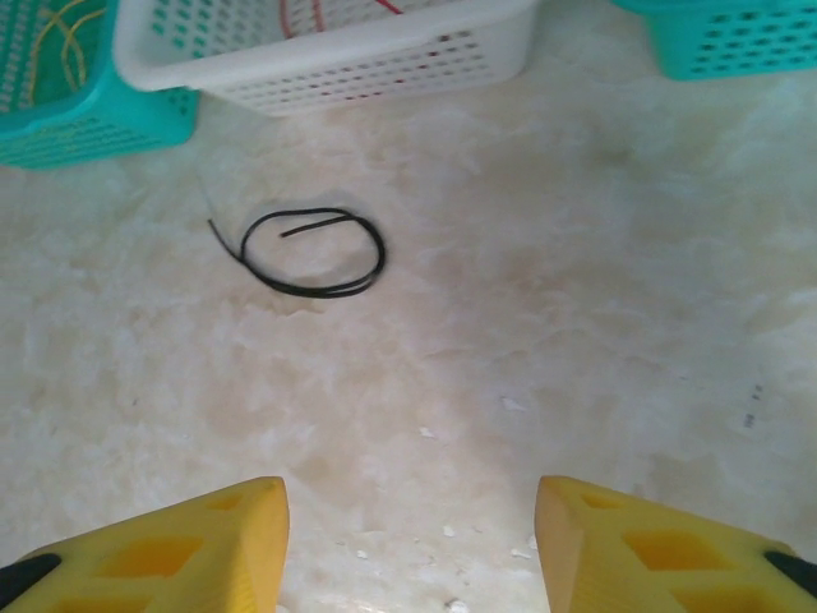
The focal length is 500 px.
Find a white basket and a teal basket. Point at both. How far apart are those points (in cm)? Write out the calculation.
White basket: pixel (347, 51), depth ~ 23.6 cm
Teal basket: pixel (60, 121), depth ~ 30.9 cm
Gap across the image ~ 18.8 cm
Depth gap = 30.9 - 23.6 = 7.3 cm
Straight-line distance = sqrt(gap across the image**2 + depth gap**2) = sqrt(18.8**2 + 7.3**2) = 20.2 cm
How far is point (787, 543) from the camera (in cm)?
22.4
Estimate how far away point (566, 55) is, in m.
0.307
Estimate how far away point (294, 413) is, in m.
0.326
